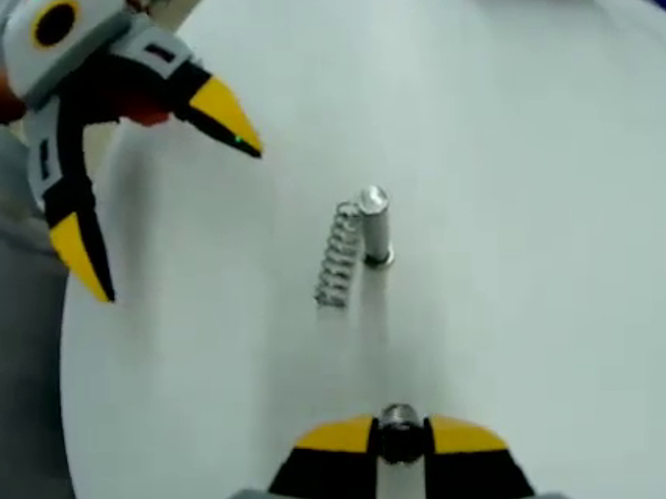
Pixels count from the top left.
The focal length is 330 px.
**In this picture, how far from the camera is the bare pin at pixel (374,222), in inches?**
Roughly 4.8 inches from the viewpoint.

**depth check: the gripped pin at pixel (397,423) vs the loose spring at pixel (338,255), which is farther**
Probably the loose spring.

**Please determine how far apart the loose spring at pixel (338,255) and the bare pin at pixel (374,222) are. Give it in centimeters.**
I'd say 4.8 centimeters.

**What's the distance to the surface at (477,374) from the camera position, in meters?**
0.138 meters, roughly.

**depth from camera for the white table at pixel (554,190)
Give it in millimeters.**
The white table at pixel (554,190) sits about 166 millimeters away.

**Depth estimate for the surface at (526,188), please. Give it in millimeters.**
Maybe 169 millimeters.

